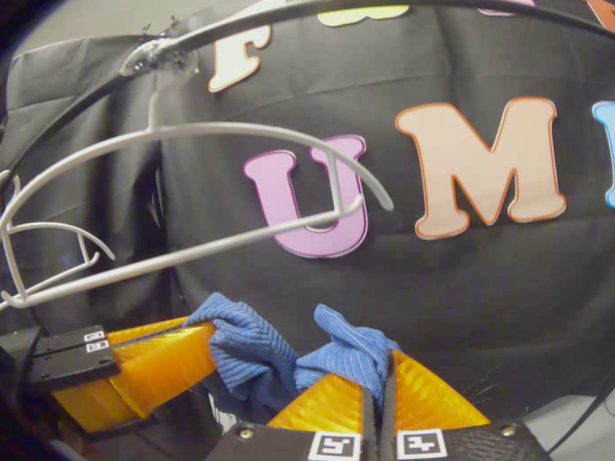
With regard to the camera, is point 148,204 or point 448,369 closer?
point 448,369

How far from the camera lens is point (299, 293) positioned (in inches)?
28.72

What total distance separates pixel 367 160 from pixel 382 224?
160mm

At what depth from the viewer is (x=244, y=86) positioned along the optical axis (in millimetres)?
641

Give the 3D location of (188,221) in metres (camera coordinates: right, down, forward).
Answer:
(-0.363, -0.031, 0.810)

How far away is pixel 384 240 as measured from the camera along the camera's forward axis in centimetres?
60.9

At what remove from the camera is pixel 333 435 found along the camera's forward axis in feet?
0.205

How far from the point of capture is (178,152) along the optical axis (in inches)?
30.29

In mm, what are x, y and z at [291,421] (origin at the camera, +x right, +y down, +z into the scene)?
(-11, 73, 77)

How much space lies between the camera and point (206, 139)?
0.721 m

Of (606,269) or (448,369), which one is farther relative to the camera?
(448,369)

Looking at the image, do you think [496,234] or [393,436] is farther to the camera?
[496,234]

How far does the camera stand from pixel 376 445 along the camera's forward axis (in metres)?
0.060

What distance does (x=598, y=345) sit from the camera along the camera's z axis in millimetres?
444

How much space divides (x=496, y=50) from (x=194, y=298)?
114.0cm

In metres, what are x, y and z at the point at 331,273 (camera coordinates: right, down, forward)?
(0.058, 0.117, 0.681)

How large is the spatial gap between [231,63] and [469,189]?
71.9 cm

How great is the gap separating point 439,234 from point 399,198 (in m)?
0.123

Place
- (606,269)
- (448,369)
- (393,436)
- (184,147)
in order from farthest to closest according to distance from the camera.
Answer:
(184,147) > (448,369) > (606,269) > (393,436)

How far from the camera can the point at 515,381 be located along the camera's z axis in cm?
58.5

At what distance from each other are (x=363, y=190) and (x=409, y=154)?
5.10 inches

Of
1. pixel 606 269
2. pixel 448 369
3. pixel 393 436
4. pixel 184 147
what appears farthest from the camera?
pixel 184 147

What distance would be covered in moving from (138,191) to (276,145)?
453mm
